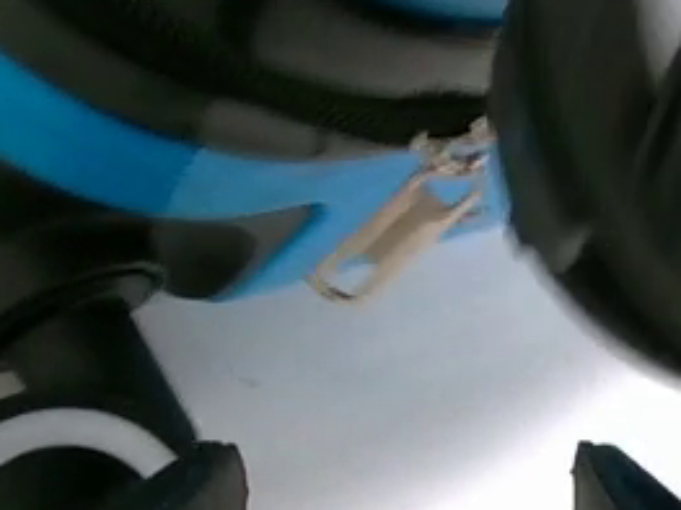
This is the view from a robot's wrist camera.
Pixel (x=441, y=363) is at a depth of thirty centimetres.
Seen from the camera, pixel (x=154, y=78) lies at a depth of fourteen centimetres.
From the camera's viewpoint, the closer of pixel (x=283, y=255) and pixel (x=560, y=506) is pixel (x=283, y=255).
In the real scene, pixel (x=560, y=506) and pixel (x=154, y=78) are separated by twenty-one centimetres, point to point.
